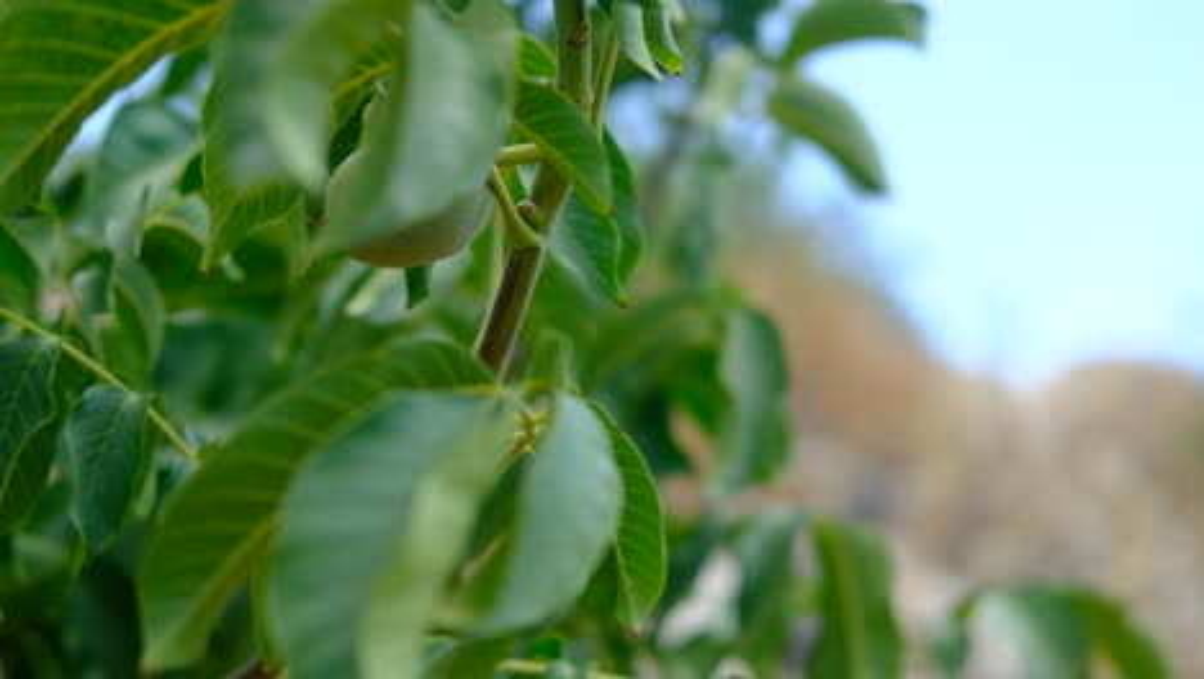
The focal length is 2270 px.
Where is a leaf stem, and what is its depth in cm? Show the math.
Pixel: (603, 78)
Opposite edges: (595, 127), (613, 27)
Span in the image = sqrt((613 - 595)^2 + (127 - 27)^2) = 102 px
Physical span: about 2.9 cm
Depth = focal length * physical span / span in the image = 2270 * 2.9 / 102 = 64.5 cm
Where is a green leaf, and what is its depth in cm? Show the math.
Pixel: (258, 487)
Opposite edges: (142, 621), (407, 343)
Span in the image = sqrt((407 - 142)^2 + (621 - 343)^2) = 384 px
Physical span: about 9.2 cm
Depth = focal length * physical span / span in the image = 2270 * 9.2 / 384 = 54.4 cm
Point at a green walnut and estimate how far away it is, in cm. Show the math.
Pixel: (415, 232)
Opposite edges: (328, 212), (479, 232)
Span in the image = sqrt((479 - 328)^2 + (232 - 212)^2) = 152 px
Physical span: about 4.1 cm
Depth = focal length * physical span / span in the image = 2270 * 4.1 / 152 = 61.2 cm
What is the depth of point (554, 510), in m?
0.507
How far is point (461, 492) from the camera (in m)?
0.515
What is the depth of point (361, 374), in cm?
55.5
